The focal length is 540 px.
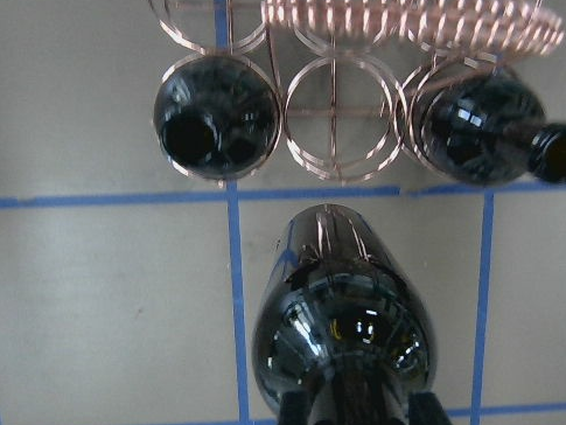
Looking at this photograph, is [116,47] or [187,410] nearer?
[116,47]

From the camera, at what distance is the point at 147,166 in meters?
0.477

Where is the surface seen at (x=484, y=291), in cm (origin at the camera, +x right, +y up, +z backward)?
(19.3, -7.6, -50.3)

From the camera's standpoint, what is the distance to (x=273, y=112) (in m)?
0.347

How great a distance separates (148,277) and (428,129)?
11.41 inches

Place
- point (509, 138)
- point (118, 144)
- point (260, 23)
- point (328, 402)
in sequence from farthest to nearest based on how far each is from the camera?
point (118, 144) → point (260, 23) → point (509, 138) → point (328, 402)

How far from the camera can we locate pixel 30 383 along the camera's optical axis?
21.07 inches

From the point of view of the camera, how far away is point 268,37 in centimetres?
44.5

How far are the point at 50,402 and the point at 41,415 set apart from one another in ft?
0.060

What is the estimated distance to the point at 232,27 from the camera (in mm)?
445

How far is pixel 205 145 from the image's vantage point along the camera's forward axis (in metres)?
0.308

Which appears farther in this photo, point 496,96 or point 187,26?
point 187,26

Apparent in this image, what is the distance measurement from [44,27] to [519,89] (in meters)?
0.366

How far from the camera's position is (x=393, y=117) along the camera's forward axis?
0.457 meters

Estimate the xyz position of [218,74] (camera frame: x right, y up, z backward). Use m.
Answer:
(-0.037, 0.080, -0.319)

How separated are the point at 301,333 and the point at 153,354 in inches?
14.64

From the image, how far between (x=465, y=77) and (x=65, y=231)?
36.0 centimetres

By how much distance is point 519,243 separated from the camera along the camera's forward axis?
1.608 ft

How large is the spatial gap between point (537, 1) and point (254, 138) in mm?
271

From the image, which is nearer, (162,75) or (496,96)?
(496,96)

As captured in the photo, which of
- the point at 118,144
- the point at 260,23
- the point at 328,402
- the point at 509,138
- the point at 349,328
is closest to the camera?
the point at 328,402

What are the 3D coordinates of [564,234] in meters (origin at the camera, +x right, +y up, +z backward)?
(0.263, -0.020, -0.487)

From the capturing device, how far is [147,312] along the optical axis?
51.4 cm
